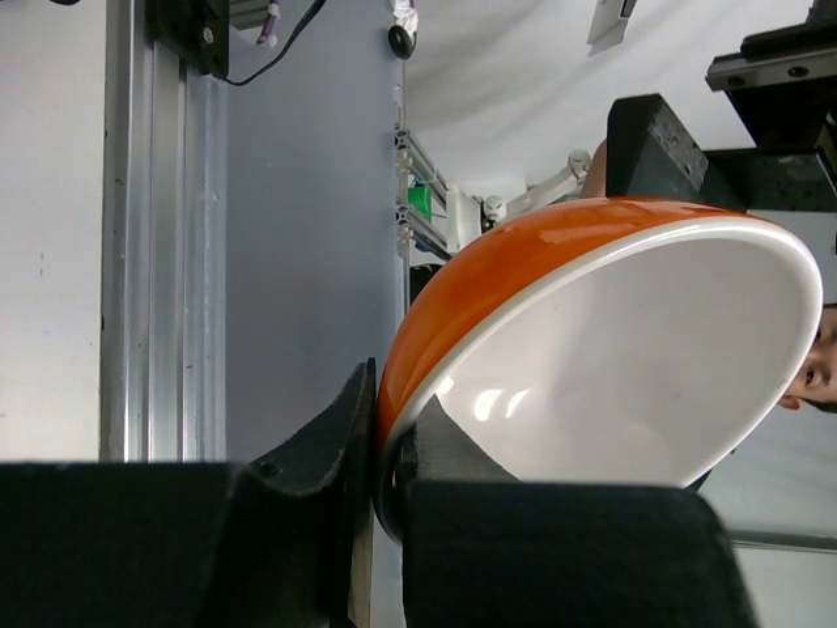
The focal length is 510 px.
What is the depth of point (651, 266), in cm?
13.8
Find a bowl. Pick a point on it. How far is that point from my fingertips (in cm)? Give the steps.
Where the fingertips would meet: pixel (396, 378), depth ≈ 14.9 cm
Bowl: pixel (608, 340), depth ≈ 16.5 cm
Ahead = object depth - fingertip depth = 16.5 - 14.9 = 1.6 cm
Right of the fingertips ≈ 6.8 cm
Down from the fingertips ≈ -1.0 cm
Distance = √(ahead² + right² + down²) = √(1.6² + 6.8² + (-1.0)²) = 7.1 cm
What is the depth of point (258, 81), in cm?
42.7
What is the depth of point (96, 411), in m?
0.269
